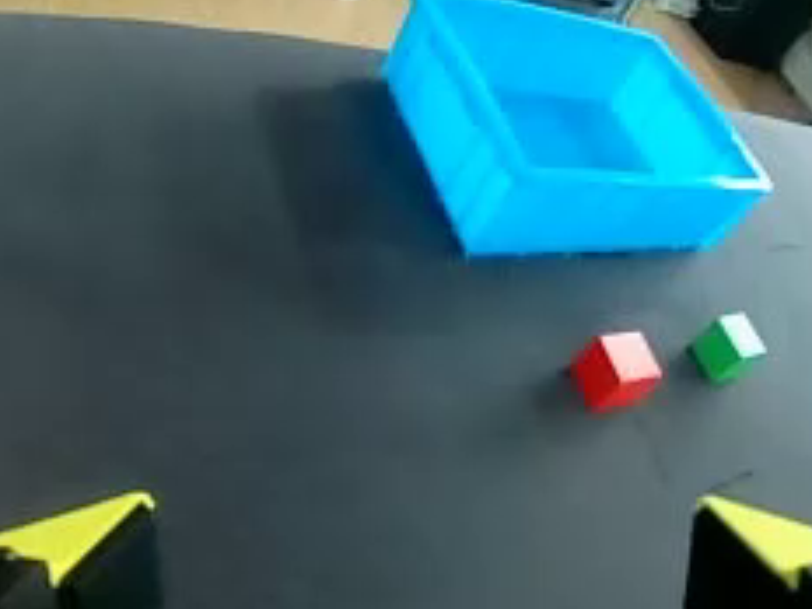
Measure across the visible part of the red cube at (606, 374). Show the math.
Real span: about 4.6 cm
Opposite edges: (575, 390), (654, 351)
Span in pixels = sqrt((654 - 575)^2 + (390 - 351)^2) = 88 px
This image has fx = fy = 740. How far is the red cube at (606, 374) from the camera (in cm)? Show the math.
Depth = focal length * real span / span in pixels = 740 * 4.6 / 88 = 38.7 cm
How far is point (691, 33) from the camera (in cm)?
290.1
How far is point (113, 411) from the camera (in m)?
0.267
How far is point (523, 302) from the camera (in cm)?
39.9
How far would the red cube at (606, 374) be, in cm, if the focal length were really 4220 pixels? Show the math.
Depth = focal length * real span / span in pixels = 4220 * 4.6 / 88 = 220.6 cm
